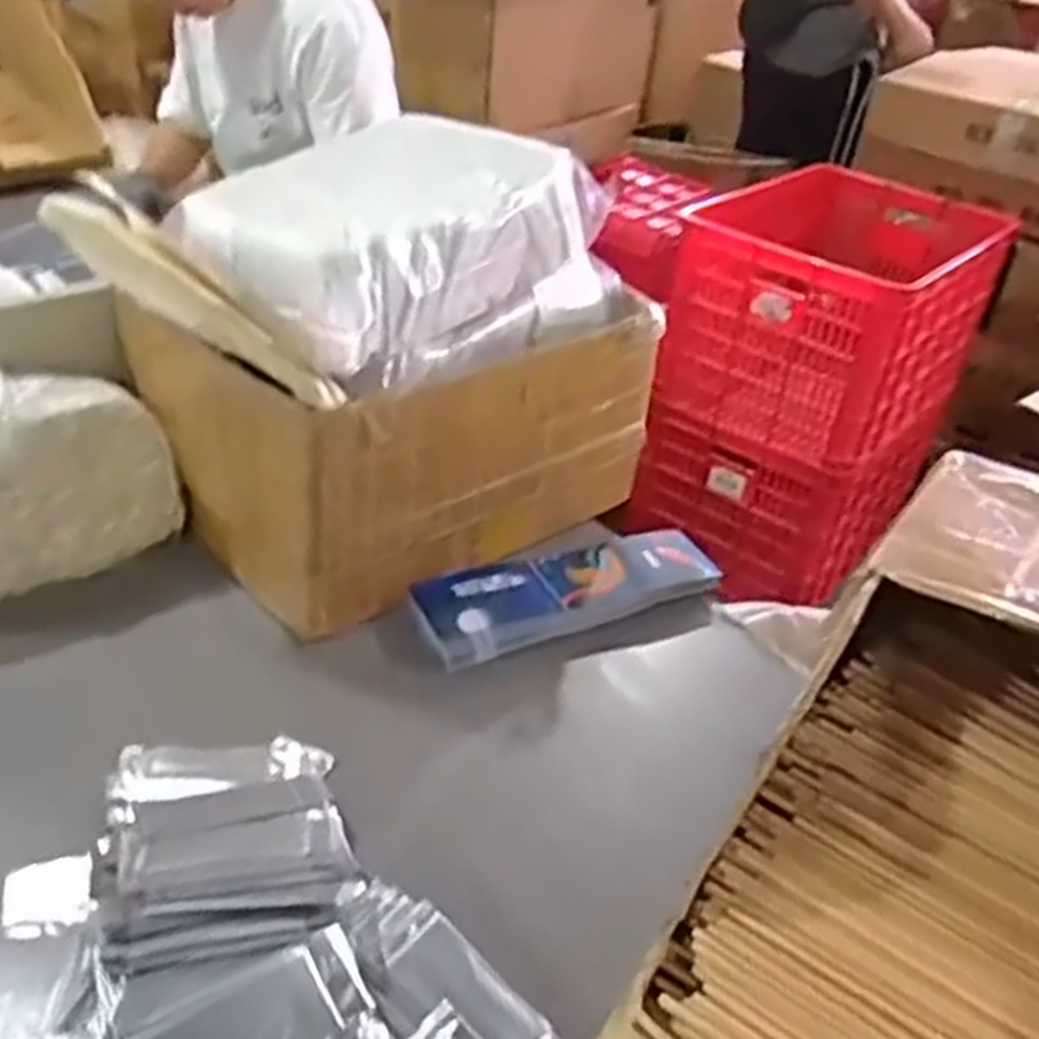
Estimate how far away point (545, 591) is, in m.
0.89
